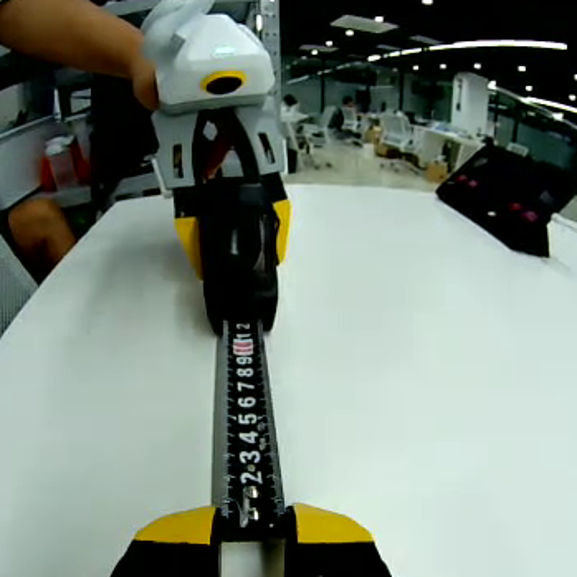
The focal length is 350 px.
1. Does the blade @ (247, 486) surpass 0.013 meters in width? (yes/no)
Yes.
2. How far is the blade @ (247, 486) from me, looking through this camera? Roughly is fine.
Approximately 0.12 meters.
